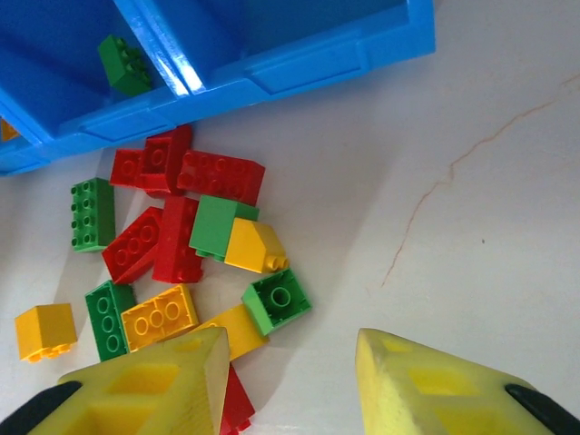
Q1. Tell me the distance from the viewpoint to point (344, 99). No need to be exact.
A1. 0.25 metres.

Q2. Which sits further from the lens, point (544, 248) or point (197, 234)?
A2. Point (197, 234).

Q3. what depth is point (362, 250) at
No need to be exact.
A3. 0.23 metres.

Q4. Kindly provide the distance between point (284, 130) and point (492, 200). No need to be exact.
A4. 0.15 metres.

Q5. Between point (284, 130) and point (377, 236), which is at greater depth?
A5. Point (284, 130).

